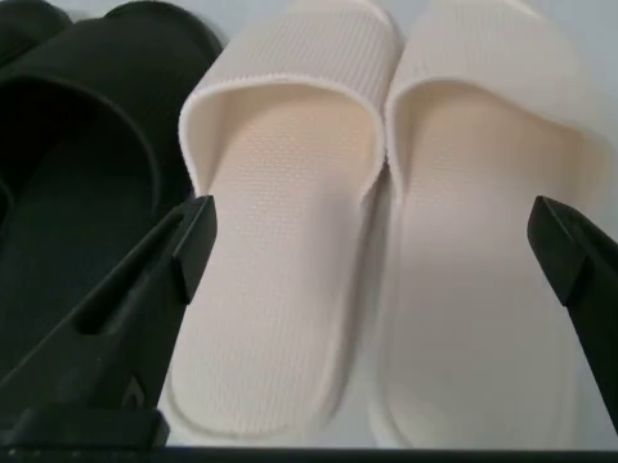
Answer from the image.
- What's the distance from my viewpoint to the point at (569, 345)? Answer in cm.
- The camera is 17.1 cm from the point at (569, 345).
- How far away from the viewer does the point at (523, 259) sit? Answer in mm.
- I'd estimate 183 mm.
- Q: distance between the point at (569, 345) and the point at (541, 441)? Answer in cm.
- About 4.2 cm.
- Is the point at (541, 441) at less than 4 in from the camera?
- No
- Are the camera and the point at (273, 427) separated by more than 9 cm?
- Yes
